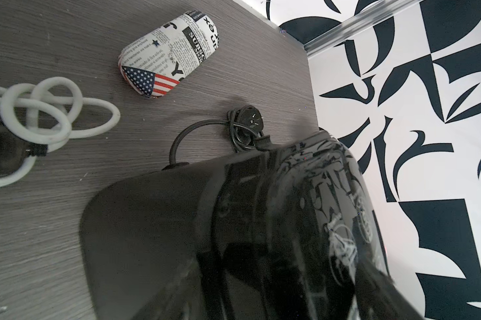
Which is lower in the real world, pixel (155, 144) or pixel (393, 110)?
Pixel (155, 144).

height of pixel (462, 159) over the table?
30.6 cm.

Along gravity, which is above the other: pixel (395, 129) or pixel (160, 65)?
Pixel (395, 129).

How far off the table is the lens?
27.9 cm.

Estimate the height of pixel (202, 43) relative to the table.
3.6 cm.

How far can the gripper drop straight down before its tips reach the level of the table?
21.2 cm.

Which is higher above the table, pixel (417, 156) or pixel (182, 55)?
Pixel (417, 156).

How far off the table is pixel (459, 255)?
26.2 cm.

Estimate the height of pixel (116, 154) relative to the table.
0.0 cm.

